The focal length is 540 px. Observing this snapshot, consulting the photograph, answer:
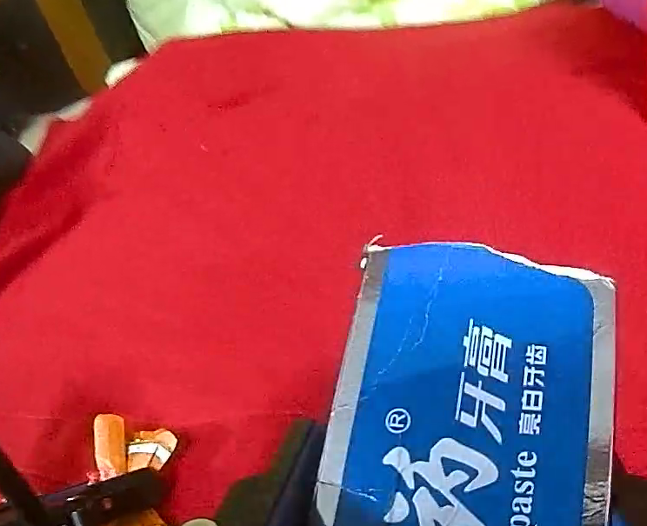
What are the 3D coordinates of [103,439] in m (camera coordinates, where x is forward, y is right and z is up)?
(0.260, -0.122, -0.091)

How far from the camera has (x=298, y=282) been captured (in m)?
0.351

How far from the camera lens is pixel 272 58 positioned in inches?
26.19

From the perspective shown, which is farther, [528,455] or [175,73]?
[175,73]

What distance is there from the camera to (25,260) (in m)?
0.608

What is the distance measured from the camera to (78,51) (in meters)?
0.971

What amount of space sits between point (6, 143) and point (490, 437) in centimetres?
91.8

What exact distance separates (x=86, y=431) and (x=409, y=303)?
0.313 metres

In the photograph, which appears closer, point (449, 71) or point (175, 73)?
point (449, 71)

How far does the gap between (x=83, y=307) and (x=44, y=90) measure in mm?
819

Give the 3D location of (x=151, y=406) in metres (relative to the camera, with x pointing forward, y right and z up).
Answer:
(0.325, -0.114, -0.089)

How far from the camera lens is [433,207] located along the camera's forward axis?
1.144 ft

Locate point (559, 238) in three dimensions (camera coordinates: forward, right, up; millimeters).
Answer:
(283, 133, 15)

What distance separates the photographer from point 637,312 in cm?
22.7

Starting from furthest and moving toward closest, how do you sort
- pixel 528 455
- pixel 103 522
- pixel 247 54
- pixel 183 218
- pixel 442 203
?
pixel 247 54, pixel 183 218, pixel 442 203, pixel 103 522, pixel 528 455

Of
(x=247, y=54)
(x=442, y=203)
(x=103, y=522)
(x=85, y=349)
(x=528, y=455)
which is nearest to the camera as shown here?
(x=528, y=455)

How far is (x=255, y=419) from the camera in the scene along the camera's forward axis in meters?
0.280

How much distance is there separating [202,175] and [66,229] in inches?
8.68

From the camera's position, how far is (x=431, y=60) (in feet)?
1.770

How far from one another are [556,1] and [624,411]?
2.225 ft

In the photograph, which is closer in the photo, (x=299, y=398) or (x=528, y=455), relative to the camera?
(x=528, y=455)

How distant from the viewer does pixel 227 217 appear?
1.504ft

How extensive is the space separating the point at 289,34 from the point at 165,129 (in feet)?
0.694
